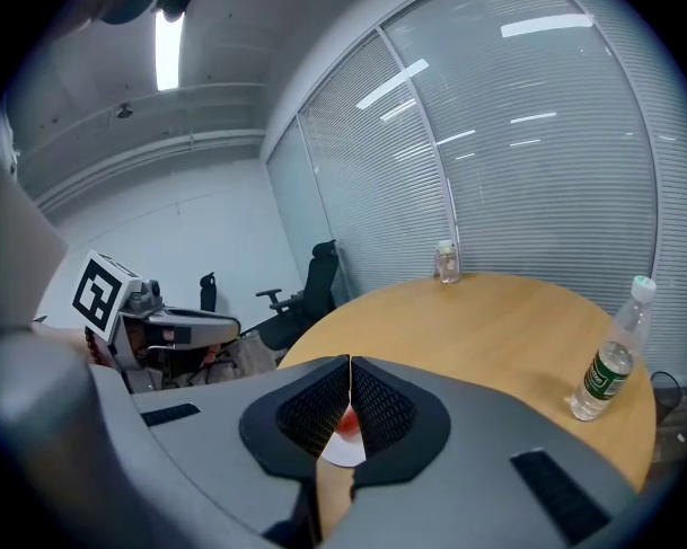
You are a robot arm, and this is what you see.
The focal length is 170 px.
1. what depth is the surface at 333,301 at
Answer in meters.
1.781 m
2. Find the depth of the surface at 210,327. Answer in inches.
6.0 in
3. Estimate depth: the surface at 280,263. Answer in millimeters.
2338 mm
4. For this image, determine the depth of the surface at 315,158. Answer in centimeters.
134.3 cm
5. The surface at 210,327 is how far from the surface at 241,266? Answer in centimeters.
230.5 cm
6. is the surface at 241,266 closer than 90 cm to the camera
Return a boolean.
false
